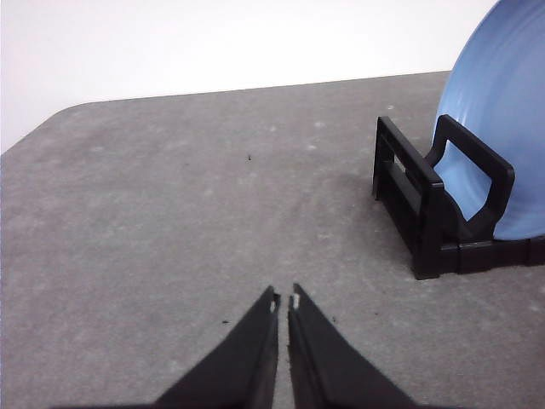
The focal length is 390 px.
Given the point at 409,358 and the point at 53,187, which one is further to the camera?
the point at 53,187

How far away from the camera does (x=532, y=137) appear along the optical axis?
296 mm

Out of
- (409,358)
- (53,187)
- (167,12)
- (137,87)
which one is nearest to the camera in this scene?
(409,358)

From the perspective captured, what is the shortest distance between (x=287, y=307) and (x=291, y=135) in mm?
427

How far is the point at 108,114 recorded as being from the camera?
2.171 feet

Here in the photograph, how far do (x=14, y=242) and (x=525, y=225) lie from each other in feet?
1.408

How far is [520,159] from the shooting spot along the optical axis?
0.298 m

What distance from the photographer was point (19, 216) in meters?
0.407

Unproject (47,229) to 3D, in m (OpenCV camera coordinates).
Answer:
(-0.230, 0.025, 0.379)

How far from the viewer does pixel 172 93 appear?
2.329 feet

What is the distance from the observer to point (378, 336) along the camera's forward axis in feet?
0.806

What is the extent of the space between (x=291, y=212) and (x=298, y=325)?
10.71 inches

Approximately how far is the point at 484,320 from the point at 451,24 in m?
0.573

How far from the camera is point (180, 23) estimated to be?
2.128 ft

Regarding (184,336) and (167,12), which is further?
(167,12)

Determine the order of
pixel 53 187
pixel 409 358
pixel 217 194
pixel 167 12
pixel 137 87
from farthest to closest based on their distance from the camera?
1. pixel 137 87
2. pixel 167 12
3. pixel 53 187
4. pixel 217 194
5. pixel 409 358

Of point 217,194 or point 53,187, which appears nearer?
point 217,194

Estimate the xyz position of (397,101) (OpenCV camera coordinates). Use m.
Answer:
(0.172, -0.155, 0.587)

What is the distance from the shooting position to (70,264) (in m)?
0.332

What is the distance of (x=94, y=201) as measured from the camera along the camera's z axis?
41.7cm

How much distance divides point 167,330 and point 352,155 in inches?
11.37

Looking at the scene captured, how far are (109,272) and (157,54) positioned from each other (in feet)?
1.579

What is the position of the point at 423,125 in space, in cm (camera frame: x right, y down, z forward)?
(18.3, -10.2, 50.9)
